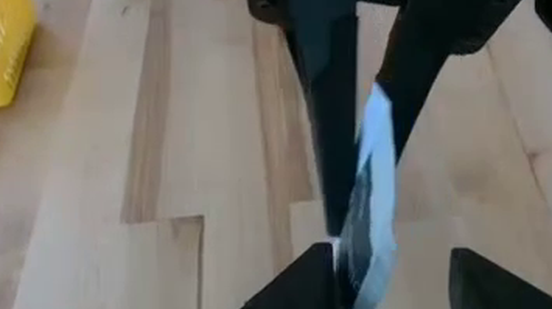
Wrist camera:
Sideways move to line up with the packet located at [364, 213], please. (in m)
Left: 0.008m.

